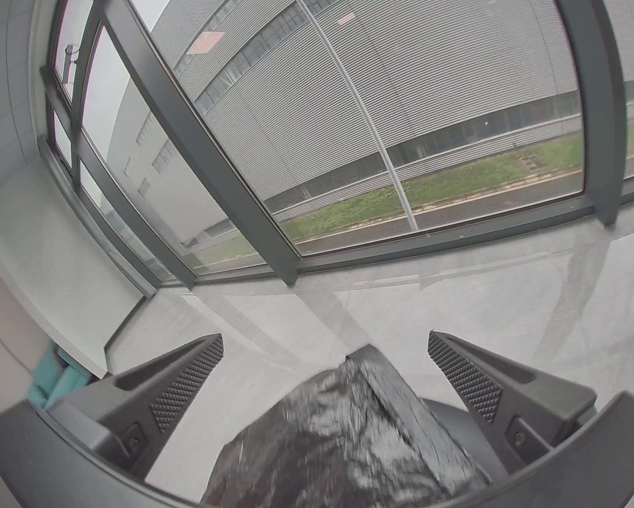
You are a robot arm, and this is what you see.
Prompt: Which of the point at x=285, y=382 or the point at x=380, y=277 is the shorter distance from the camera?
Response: The point at x=285, y=382 is closer.

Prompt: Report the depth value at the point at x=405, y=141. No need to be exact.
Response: It's 64 centimeters away.

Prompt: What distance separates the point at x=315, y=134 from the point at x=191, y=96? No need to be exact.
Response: I get 62 centimeters.

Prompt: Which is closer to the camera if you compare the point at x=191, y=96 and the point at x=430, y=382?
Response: The point at x=430, y=382 is closer to the camera.

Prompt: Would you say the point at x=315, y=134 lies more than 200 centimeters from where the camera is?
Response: nope

